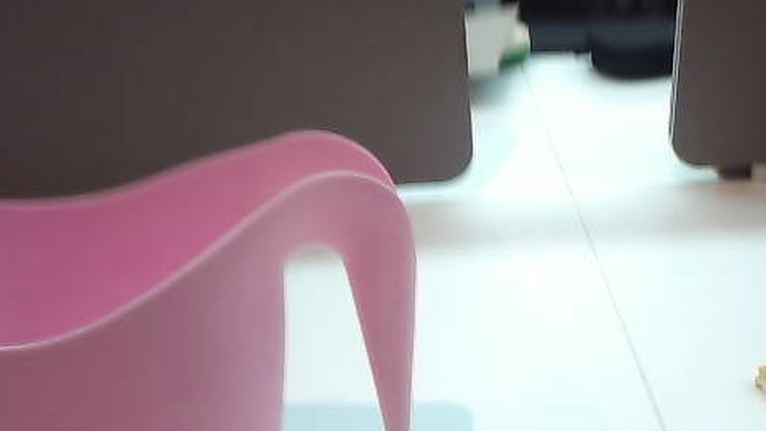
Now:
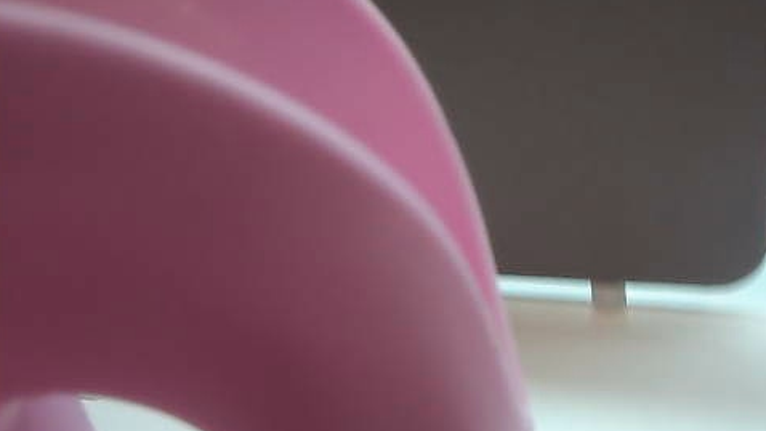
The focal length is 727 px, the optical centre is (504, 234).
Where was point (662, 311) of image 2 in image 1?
[411, 206]
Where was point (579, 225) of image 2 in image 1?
hidden
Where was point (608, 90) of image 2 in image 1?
[368, 55]
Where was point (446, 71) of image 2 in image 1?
[252, 41]
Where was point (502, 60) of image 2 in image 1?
[294, 34]
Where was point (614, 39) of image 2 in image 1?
[370, 21]
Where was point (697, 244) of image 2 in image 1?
[431, 156]
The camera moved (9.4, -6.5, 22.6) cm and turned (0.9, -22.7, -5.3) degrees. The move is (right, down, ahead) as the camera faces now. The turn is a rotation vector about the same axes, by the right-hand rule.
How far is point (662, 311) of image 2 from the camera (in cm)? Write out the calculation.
Same point in image 1: (411, 206)
Lens distortion: small
With the camera's turn undone = (411, 206) rotated by (-0.9, 22.7, 5.3) degrees = (707, 222)
Disparity in y = 222 - 311 = -89 px
Pixels from centre = 222 - 234 = -12 px
Depth = (focal length * move down - pixels from centre * move ahead) / disparity = (727 * (-6.5) - (-12) * 22.6) / (-89) = (-4725.5 - (-271.2)) / (-89) = -4454.3 / (-89) = 50.0 cm
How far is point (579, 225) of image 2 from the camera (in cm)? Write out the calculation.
Same point in image 1: hidden, so can't triangulate
Estimated depth: about 46.9 cm
